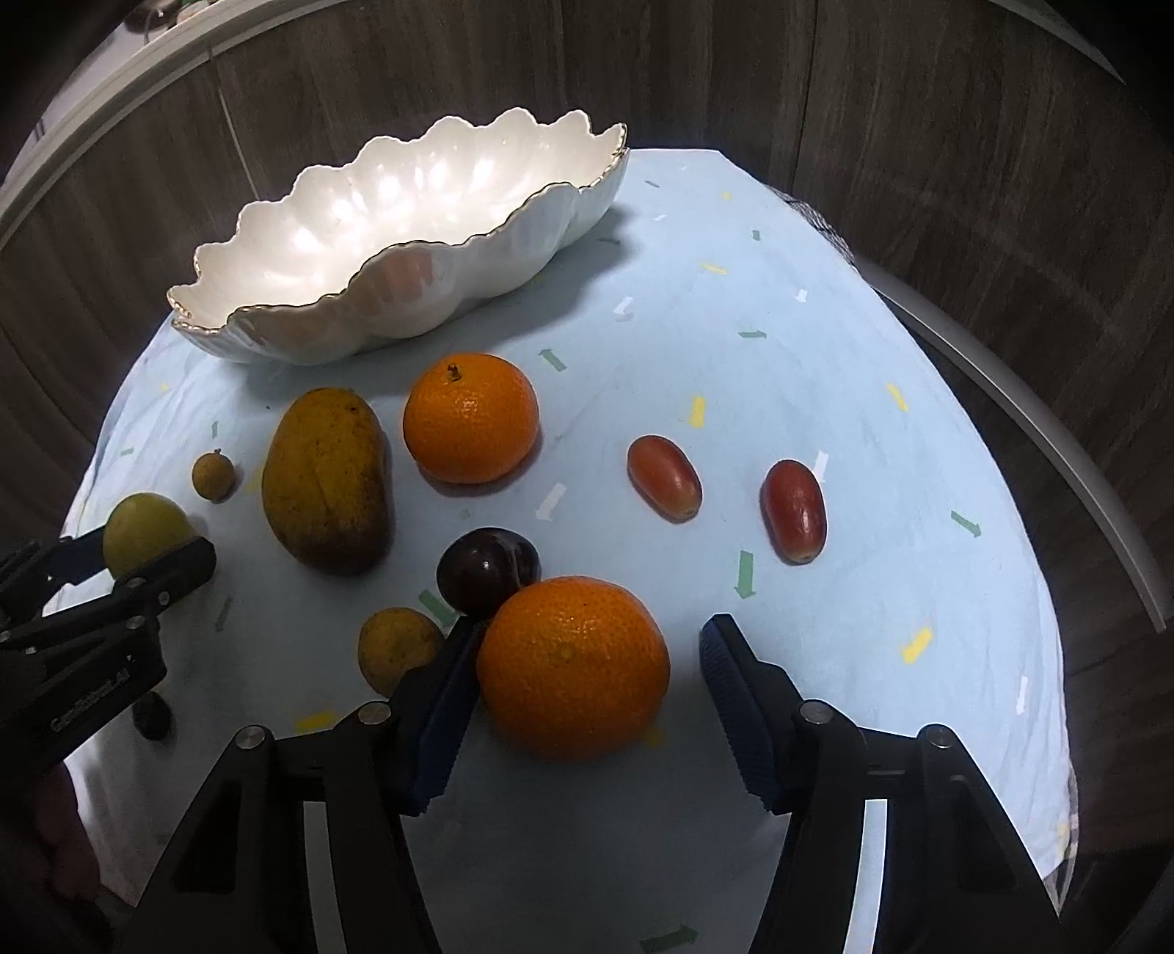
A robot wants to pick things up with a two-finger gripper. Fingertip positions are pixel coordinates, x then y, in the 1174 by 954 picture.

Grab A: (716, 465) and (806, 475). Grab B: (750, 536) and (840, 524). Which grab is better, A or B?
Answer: B

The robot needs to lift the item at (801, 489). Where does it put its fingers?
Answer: [[733, 517], [845, 511]]

